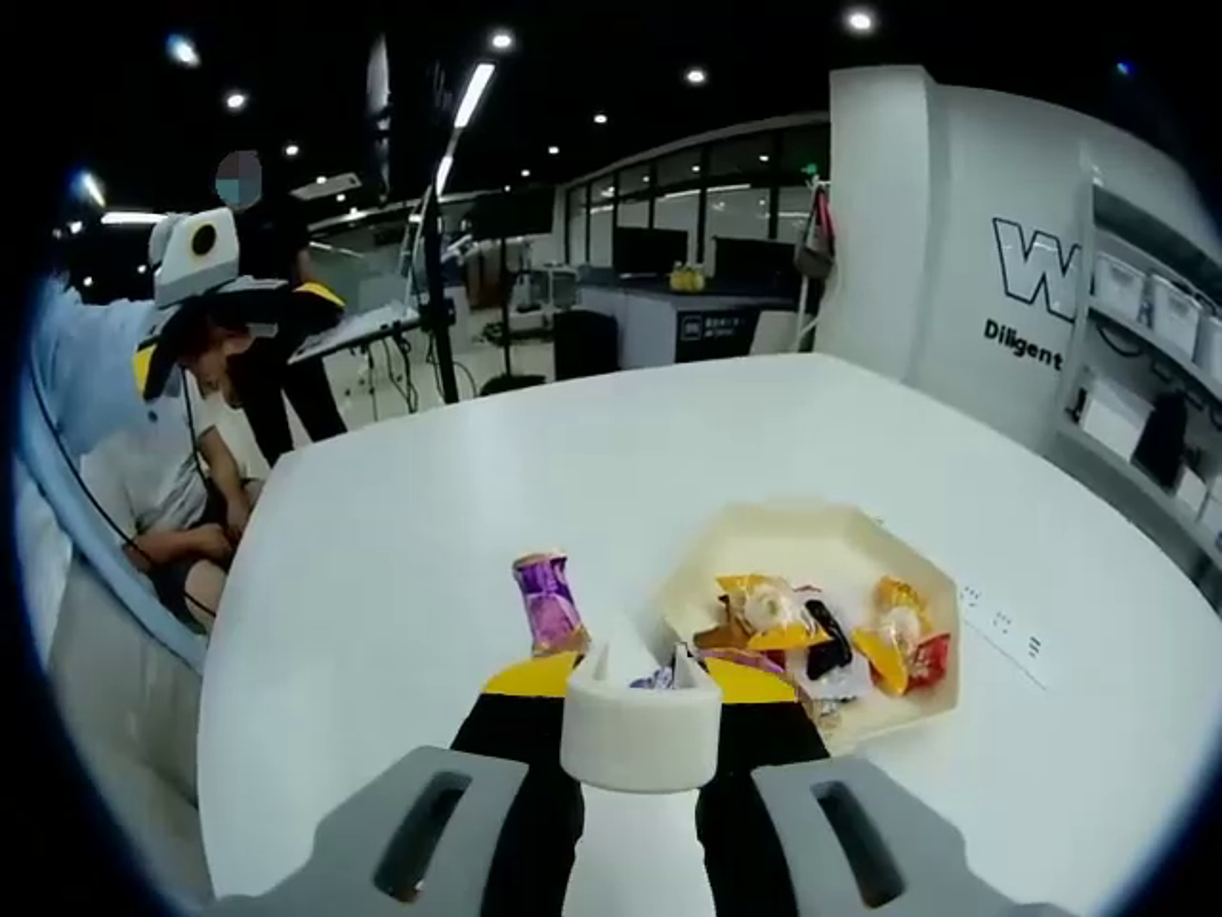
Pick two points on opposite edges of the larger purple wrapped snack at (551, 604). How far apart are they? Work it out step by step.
Physical span ≈ 3.1 cm
Endpoints: (526, 611), (573, 599)
Span in the image = √((573 − 526)² + (611 − 599)²) = 49 px
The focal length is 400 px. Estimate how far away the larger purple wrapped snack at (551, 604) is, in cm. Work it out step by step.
Depth = focal length × physical span / span in the image = 400 × 3.1 / 49 = 25.3 cm
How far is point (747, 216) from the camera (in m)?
3.167
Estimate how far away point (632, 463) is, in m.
0.428
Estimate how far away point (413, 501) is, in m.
0.358
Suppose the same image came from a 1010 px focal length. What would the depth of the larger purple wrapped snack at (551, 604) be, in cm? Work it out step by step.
Depth = focal length × physical span / span in the image = 1010 × 3.1 / 49 = 63.9 cm
